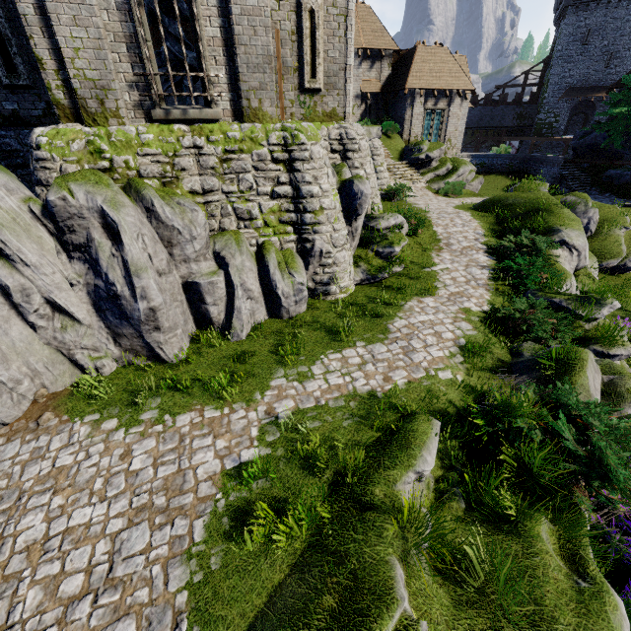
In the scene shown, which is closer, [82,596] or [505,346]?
[82,596]

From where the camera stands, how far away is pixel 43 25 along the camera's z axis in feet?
22.6

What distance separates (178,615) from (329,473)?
262 cm

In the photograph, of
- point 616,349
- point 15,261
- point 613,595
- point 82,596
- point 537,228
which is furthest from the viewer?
point 537,228

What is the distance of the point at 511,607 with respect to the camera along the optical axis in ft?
12.1

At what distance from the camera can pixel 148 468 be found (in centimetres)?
567

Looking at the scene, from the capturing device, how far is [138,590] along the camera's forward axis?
419 centimetres

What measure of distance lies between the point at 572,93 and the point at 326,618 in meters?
60.1

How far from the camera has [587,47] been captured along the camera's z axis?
39.3m

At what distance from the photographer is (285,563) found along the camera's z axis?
4.27m

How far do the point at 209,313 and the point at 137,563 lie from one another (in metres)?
5.57

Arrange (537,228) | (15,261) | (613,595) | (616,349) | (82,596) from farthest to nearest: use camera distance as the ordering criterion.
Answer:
(537,228) → (616,349) → (15,261) → (82,596) → (613,595)

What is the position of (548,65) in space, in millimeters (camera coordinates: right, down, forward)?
(32103, -34411, 43438)

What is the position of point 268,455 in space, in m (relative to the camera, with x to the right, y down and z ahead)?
(-0.85, 2.53, 5.71)

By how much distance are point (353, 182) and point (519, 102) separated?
5376 cm

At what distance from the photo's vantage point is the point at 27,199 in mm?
7211

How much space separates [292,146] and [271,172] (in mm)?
908

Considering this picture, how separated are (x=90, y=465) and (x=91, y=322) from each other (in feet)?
10.9

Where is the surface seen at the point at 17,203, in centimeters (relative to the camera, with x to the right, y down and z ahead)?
(-667, -250, 705)

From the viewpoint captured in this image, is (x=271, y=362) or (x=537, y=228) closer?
(x=271, y=362)

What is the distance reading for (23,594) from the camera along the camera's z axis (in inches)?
172

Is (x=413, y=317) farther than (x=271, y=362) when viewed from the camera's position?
Yes

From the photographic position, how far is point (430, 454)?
17.7 ft
